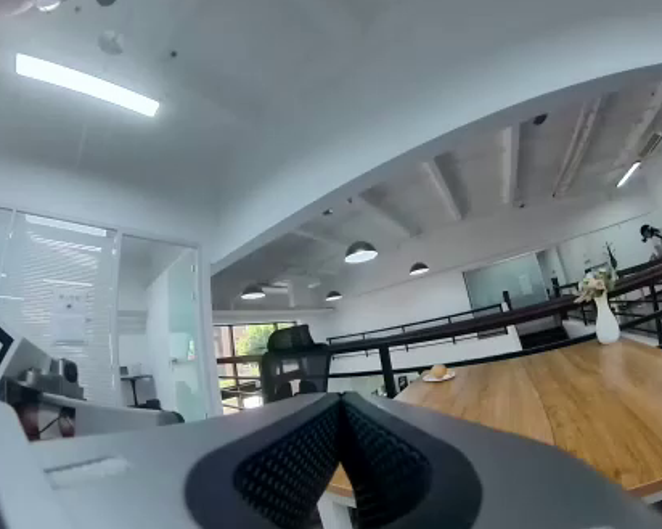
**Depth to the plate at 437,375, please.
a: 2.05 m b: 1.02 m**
b

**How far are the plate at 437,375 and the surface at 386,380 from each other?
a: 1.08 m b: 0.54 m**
b

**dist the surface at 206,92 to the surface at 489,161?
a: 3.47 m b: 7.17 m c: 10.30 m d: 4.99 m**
d

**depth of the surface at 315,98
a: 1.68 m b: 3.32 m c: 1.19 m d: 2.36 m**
d

